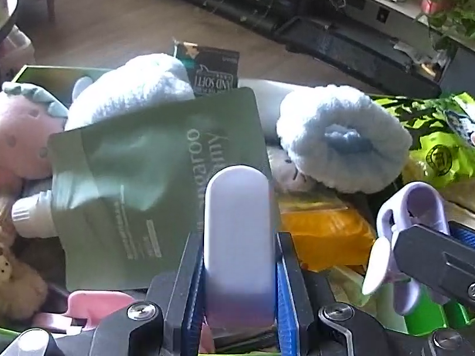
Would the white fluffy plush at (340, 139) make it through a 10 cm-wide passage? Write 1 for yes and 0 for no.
1
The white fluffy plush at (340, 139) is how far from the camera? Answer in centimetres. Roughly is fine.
~20 cm
